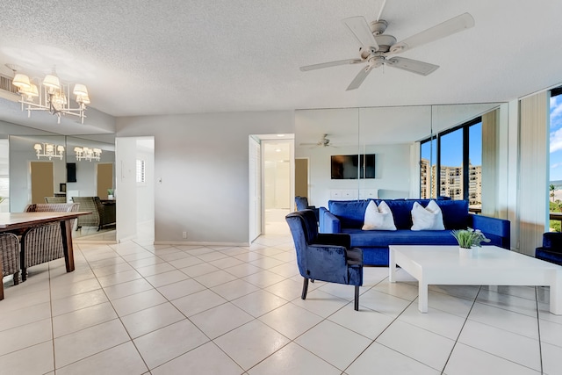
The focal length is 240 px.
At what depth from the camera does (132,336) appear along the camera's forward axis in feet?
5.84

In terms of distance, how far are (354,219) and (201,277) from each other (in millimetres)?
2422

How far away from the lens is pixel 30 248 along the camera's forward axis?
2.87 m

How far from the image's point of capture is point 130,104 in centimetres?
389

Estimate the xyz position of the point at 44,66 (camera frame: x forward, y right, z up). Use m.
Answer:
(2.61, -2.62, 1.34)

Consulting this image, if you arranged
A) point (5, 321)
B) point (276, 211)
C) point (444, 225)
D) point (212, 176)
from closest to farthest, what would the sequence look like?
point (5, 321) < point (444, 225) < point (212, 176) < point (276, 211)

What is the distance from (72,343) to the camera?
170 cm

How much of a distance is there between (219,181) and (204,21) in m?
2.82

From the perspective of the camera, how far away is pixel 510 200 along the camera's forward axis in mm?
3932

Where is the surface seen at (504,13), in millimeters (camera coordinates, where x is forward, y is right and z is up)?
(1901, 1799, 1400)

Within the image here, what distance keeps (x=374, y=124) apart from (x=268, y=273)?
128 inches

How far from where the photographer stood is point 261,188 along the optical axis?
5.35 meters

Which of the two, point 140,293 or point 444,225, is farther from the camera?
point 444,225

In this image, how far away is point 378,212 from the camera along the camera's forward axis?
3594 millimetres

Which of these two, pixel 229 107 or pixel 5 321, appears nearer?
pixel 5 321

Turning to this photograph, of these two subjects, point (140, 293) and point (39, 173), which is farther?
point (39, 173)

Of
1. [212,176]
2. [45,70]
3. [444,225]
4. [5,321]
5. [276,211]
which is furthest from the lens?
[276,211]

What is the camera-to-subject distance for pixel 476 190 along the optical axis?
4.26 meters

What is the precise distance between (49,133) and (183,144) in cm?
266

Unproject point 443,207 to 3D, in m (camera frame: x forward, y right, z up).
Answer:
(3.81, 2.62, -0.33)

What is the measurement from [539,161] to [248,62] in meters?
4.44

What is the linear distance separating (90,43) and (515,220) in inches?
243

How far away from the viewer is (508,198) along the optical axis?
396cm
